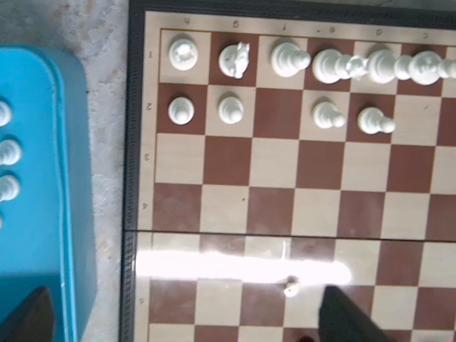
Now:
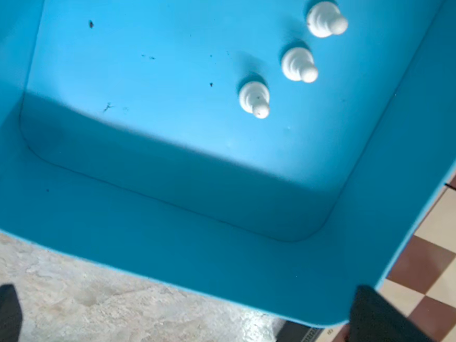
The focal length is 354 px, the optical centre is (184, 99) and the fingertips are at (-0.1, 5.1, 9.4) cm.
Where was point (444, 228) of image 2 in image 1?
[175, 264]
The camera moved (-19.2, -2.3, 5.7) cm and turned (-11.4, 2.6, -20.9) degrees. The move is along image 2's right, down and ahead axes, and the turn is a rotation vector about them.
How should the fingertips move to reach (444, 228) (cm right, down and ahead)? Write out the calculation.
Match in image 1: (175, 264)
Lens distortion: small
Without the rotation = (175, 264) rotated by (11.4, -2.6, 20.9) degrees = (118, 171)
Shift in x = 118 − 444 = -326 px
Pixels from centre = 118 − 184 = -66 px
Depth = (focal length × move right − pixels from centre × move ahead) / shift = (354 × (-19.2) − (-66) × 5.7) / (-326) = (-6796.8 − (-376.2)) / (-326) = -6420.6 / (-326) = 19.7 cm
Right of the camera ≈ 14.6 cm
Down from the camera ≈ 6.7 cm
From the fingertips = (right, down, depth) − fingertips = (14.6, 6.7, 19.7) − (-0.1, 5.1, 9.4) = (14.7, 1.6, 10.3) cm
Between the fingers? no
